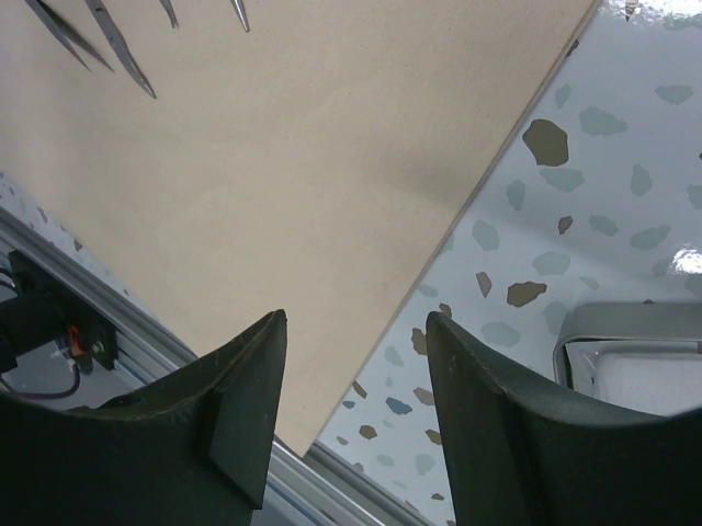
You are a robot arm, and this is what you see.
Q1. From the camera, how far is point (183, 91) (m)?
A1. about 0.273 m

Q2. Looking at this photo, what's the depth of point (599, 247) (m)?
A2. about 0.182 m

Q3. What's the camera depth reading for point (681, 297) (m)?
A3. about 0.172 m

Q4. Point (202, 109) — depth (m)?
A4. about 0.270 m

Q5. depth from camera for point (100, 359)
[m]
A5. about 0.502 m

Q6. Find the distance between point (188, 227) and the camera. [m]
A6. about 0.326 m

Q7. is the camera less than 0.12 m away from point (488, 367)
True or false?
A7. true

Q8. How far is point (188, 227) away from point (100, 359) (m)?
A8. about 0.283 m

